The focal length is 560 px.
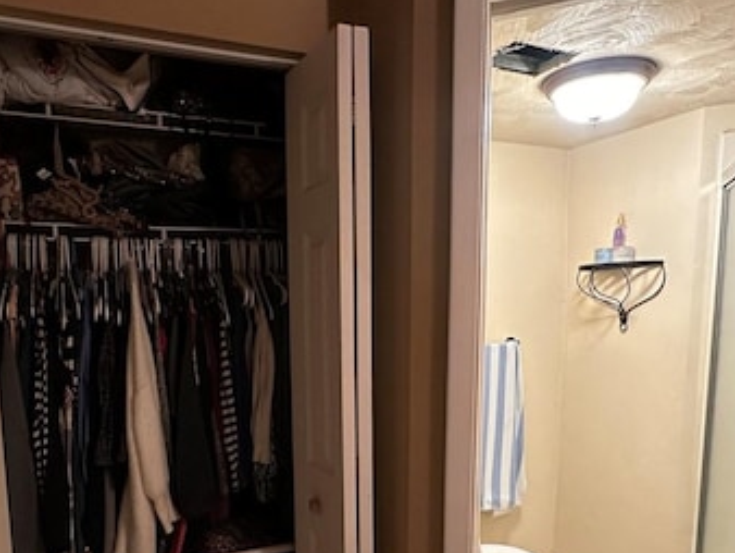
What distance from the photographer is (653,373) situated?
245 cm

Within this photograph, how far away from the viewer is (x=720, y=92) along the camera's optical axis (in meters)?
2.25

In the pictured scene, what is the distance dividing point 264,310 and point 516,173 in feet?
5.16

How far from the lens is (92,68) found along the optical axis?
5.28 ft

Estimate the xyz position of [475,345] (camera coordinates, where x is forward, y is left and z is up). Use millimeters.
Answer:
(1242, -232, -164)

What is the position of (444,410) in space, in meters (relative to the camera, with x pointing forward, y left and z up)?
(1.26, -0.17, -0.32)

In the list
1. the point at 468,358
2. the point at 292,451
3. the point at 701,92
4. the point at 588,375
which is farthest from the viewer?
the point at 588,375

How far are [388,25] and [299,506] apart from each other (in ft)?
4.13

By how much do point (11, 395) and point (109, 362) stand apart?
25 cm

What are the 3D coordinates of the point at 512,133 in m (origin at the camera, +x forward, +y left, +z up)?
(2.68, -0.62, 0.59)

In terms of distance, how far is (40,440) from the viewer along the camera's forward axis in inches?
54.2

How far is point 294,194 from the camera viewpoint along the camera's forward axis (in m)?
1.54

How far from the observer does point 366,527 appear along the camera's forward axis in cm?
130

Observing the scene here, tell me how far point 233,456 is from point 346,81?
1.07 m

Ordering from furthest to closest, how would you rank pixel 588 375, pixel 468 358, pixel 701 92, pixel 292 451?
pixel 588 375
pixel 701 92
pixel 292 451
pixel 468 358

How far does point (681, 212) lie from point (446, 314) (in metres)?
1.64

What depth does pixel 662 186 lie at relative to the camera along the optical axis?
2506 millimetres

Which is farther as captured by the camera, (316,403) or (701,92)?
(701,92)

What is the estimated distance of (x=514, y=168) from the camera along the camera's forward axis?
279 cm

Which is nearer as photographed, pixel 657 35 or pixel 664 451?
pixel 657 35

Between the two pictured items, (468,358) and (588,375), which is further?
(588,375)

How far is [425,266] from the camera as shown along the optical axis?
1287 mm

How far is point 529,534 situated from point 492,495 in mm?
457
